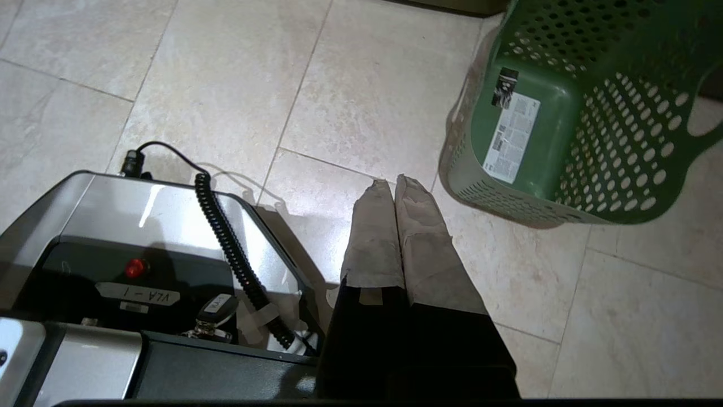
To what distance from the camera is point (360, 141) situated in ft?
2.57

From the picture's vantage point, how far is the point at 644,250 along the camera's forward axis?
743 mm

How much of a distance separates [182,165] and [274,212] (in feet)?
0.75

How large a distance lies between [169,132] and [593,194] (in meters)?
0.85

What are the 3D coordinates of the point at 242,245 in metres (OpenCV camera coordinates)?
(-0.164, 0.057, 0.501)

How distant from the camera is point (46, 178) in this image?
787 millimetres

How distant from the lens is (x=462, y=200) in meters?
0.76

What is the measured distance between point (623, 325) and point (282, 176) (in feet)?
2.50

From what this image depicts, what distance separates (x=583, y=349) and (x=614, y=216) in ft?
1.14

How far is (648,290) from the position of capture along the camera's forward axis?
28.80 inches

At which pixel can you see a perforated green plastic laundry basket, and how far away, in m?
(593, 112), 0.709 m

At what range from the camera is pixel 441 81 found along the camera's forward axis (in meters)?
0.80

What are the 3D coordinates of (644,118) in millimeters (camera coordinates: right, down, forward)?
(446, -134, 566)

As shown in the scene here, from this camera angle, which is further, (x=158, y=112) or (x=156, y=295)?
(x=158, y=112)

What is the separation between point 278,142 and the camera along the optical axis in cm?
78.6

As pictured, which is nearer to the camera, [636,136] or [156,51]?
[636,136]

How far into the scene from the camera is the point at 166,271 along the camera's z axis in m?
0.50

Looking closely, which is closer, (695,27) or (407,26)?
(695,27)
